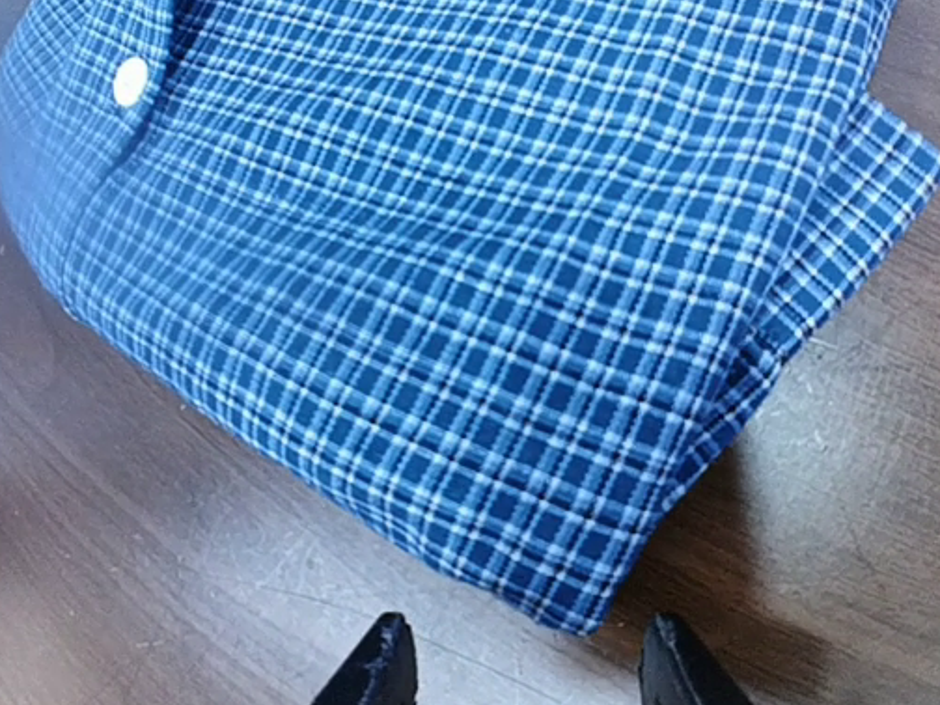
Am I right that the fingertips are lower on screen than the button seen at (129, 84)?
yes
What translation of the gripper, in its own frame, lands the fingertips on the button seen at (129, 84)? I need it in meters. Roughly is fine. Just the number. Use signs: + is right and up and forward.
(-0.10, 0.09, 0.08)
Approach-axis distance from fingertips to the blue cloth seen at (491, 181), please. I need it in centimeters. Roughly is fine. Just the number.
5
